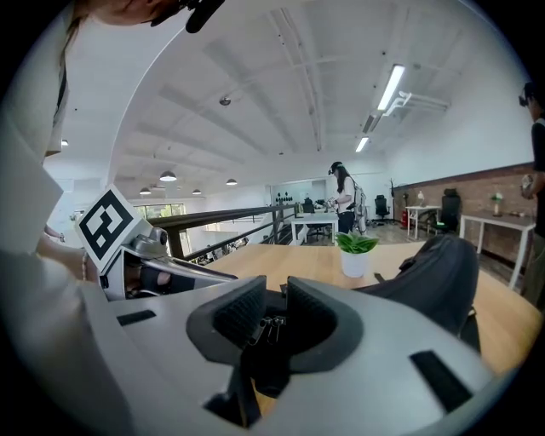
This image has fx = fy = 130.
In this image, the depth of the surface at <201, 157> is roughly 5.0 m.
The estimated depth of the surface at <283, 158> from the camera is 6.1 m.
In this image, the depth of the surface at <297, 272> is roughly 0.5 m.
